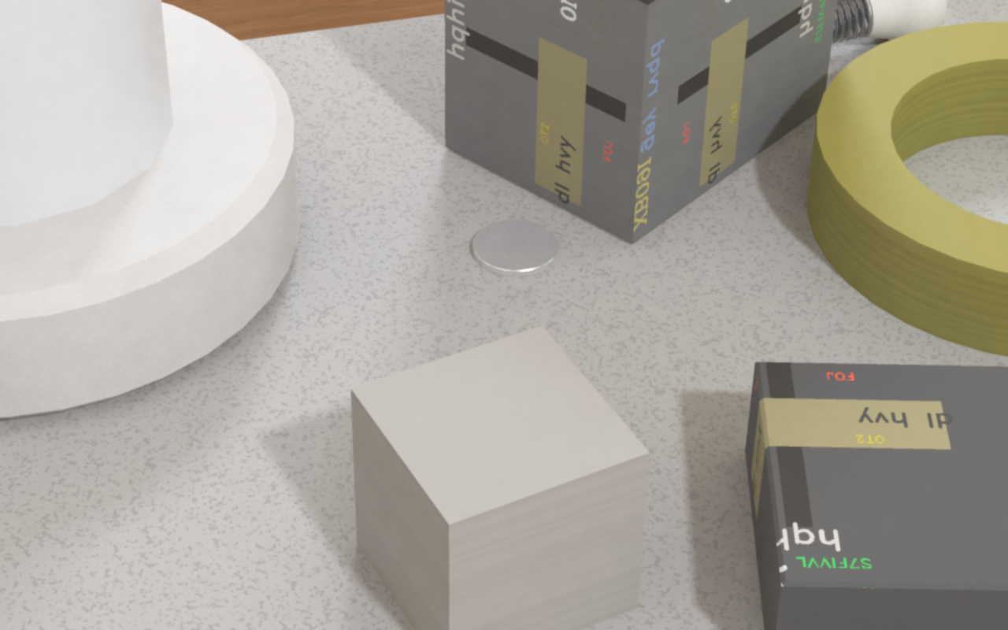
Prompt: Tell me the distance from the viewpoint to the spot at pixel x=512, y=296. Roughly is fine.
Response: Looks like 21 inches.

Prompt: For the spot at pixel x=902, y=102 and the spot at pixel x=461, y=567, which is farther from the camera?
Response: I'd go with the spot at pixel x=902, y=102.

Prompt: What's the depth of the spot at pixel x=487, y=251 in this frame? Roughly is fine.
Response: It's roughly 21 inches from the lens.

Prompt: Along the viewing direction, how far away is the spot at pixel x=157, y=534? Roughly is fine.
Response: The spot at pixel x=157, y=534 sits about 18 inches away.

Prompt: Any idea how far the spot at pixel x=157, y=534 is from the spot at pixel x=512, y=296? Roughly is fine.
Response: About 4 inches apart.

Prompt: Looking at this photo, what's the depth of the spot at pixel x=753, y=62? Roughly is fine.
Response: 22 inches.

